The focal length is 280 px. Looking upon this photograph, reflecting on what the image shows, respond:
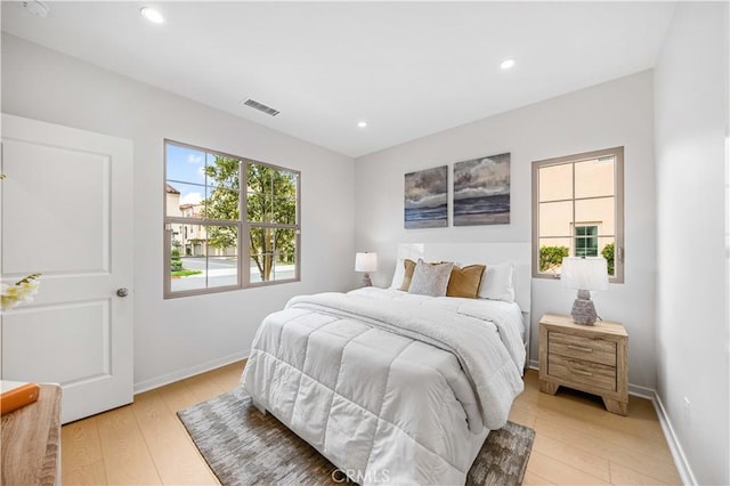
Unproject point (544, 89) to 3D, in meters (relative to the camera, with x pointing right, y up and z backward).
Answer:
(1.66, 1.42, -2.62)

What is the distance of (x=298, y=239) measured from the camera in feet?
12.4

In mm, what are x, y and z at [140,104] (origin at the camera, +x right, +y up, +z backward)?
(-1961, 1213, -2482)

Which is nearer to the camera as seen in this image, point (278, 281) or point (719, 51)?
point (719, 51)

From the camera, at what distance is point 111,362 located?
2176 millimetres

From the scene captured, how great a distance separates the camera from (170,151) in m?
2.71

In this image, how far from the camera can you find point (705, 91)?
4.41 ft

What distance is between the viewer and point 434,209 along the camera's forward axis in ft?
11.8

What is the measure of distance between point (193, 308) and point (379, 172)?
2931 millimetres

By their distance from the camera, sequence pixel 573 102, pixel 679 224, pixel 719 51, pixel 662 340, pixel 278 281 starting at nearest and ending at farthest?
1. pixel 719 51
2. pixel 679 224
3. pixel 662 340
4. pixel 573 102
5. pixel 278 281

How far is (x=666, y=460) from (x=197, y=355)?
3.60m

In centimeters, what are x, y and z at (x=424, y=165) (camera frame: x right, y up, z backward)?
(78, 101, -372)

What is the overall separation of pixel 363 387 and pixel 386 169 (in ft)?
10.7

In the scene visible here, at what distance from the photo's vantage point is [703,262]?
1.37m

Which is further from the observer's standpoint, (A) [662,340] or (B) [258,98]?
(B) [258,98]

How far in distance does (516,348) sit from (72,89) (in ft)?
12.6

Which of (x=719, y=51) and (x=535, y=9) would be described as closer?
(x=719, y=51)

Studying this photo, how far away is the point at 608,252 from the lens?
8.34ft

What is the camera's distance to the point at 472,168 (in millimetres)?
3260

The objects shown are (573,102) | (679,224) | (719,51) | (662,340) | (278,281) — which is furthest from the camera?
(278,281)

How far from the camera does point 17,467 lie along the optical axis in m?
0.66

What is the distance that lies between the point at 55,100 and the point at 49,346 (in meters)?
1.77

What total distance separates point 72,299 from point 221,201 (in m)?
1.46
